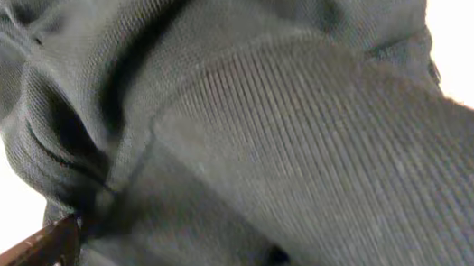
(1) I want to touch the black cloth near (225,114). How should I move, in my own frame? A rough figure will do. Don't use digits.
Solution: Zero inches to the right; two inches up; zero inches back.
